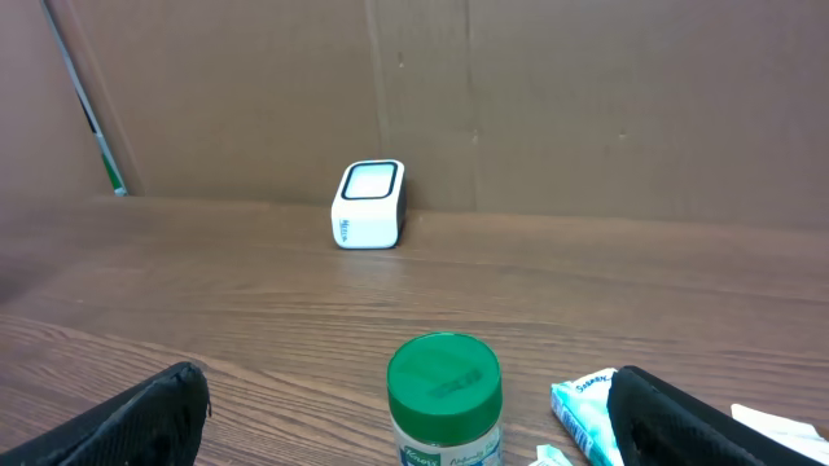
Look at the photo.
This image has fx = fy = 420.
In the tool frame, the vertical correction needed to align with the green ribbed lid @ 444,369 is 100 mm down.
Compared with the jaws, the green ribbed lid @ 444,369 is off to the right.
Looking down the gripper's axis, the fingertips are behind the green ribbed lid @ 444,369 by 113 mm.
